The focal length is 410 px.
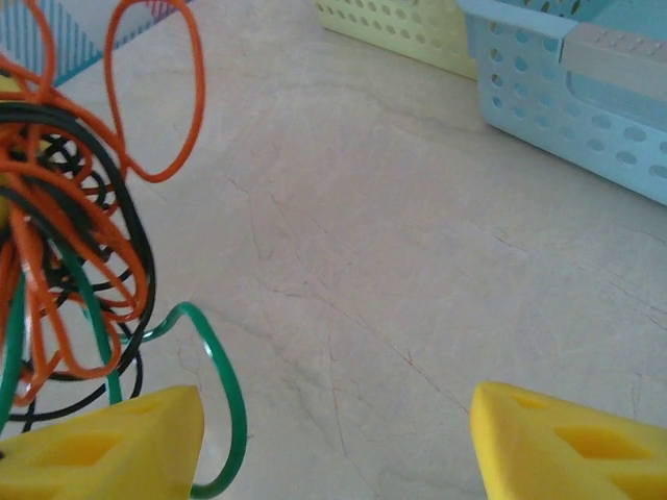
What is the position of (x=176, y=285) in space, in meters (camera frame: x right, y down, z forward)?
(-0.099, 0.023, 0.267)

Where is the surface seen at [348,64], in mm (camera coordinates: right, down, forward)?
(16, -155, 336)

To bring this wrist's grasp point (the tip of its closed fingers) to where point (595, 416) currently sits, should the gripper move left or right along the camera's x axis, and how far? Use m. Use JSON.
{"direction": "right", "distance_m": 0.046}

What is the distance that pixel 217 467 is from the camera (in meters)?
0.197

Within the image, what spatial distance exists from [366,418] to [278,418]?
0.044m

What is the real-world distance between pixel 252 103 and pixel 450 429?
29.3 cm

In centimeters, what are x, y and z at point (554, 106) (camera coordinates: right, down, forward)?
(11.0, -7.0, 19.7)

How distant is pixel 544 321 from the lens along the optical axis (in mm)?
186

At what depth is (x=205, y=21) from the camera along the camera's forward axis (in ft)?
1.536

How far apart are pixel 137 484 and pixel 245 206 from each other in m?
0.233

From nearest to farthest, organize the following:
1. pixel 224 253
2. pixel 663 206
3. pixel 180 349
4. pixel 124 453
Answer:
pixel 124 453
pixel 663 206
pixel 180 349
pixel 224 253

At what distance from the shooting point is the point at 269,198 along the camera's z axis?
28.3cm

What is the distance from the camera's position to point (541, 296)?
0.629ft

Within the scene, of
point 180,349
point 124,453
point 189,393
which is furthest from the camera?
point 180,349

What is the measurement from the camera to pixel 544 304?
190mm

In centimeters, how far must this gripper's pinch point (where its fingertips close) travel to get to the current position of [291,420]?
11.7

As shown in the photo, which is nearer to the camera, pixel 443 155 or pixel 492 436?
pixel 492 436

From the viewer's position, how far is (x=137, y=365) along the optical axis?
0.789 ft

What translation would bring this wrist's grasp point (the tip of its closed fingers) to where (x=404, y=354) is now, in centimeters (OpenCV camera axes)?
(3.5, 1.5, 10.5)

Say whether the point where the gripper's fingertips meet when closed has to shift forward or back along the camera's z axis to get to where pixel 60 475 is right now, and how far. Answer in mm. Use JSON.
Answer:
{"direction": "back", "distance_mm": 34}

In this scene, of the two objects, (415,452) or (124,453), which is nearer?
(124,453)

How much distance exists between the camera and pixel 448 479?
0.165 m

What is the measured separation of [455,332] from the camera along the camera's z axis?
196 millimetres

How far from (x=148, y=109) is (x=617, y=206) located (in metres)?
0.397

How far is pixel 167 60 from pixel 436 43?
1.013 ft

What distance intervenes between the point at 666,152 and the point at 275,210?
206 mm
